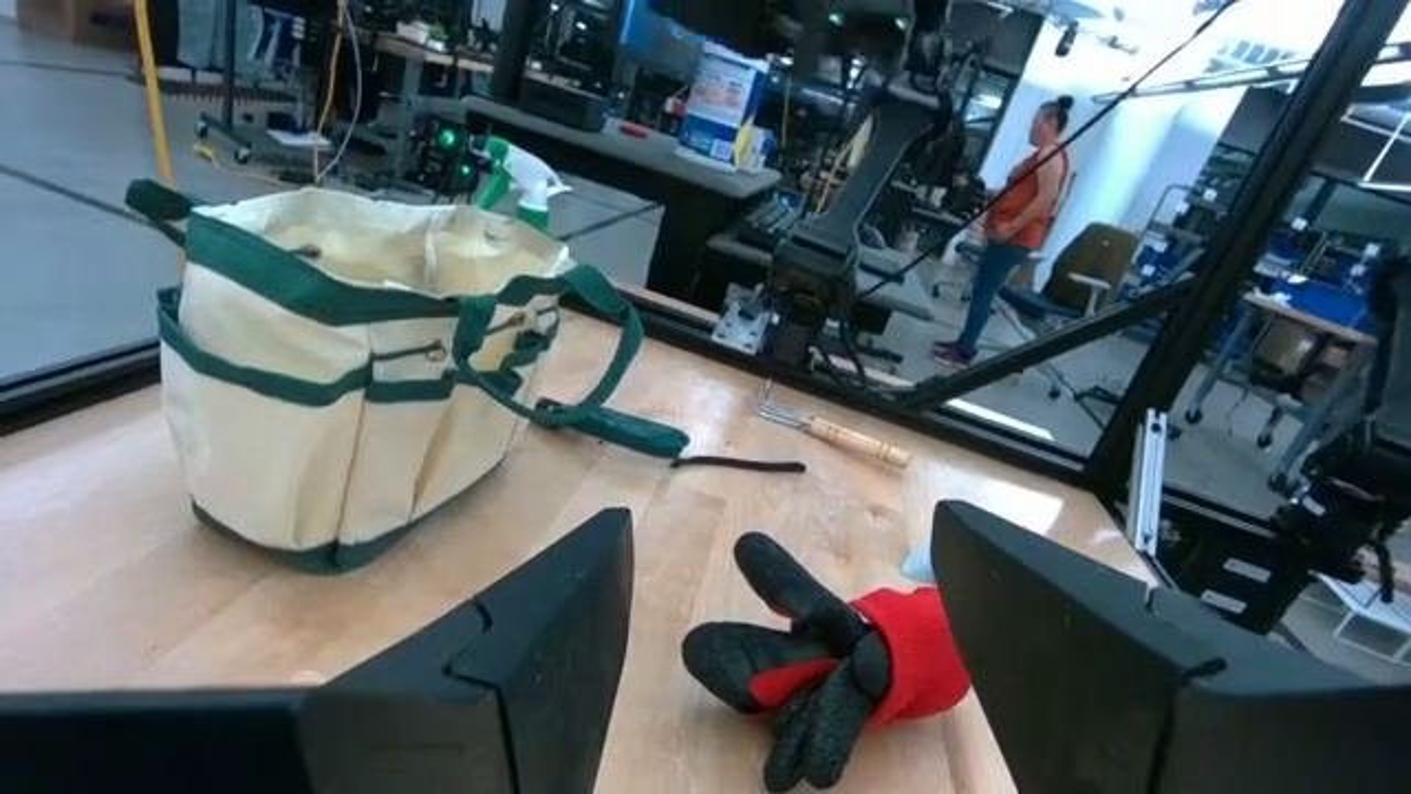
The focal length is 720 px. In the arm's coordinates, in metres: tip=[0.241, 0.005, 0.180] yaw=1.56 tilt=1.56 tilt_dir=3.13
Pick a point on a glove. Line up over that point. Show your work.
Glove: at (849, 649)
Going straight down, the gripper lands: below the picture
Gap right in the picture ≈ 0.093 m
Gap up in the picture ≈ 0.155 m
Picture right, in the arm's axes = (cos(yaw), sin(yaw)) = (cos(1.56), sin(1.56)) = (0.011, 1.000)
Picture up, in the arm's axes = (-sin(yaw), cos(yaw)) = (-1.000, 0.011)
Move = gap right × picture right + gap up × picture up = 0.093 × (0.011, 1.000) + 0.155 × (-1.000, 0.011) = (-0.154, 0.095) m
New position = tip + move = (0.241, 0.005) + (-0.154, 0.095) = (0.087, 0.100) m
Length of the move = √((-0.154)² + 0.095²) = 0.181 m
Lined up to begin with (within 0.02 m)? 0.181 ≥ 0.02, so no
